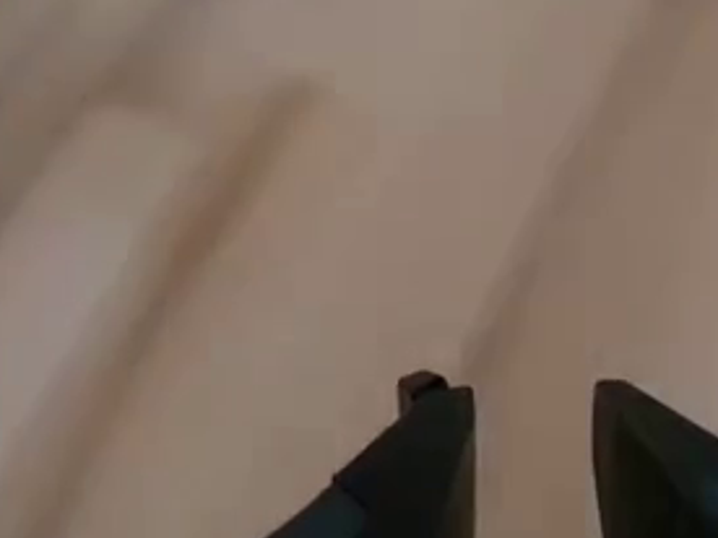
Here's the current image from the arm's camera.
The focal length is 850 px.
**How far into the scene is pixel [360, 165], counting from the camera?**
8.4 in

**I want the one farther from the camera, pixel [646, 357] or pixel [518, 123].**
pixel [518, 123]

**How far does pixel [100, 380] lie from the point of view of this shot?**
8.3 in

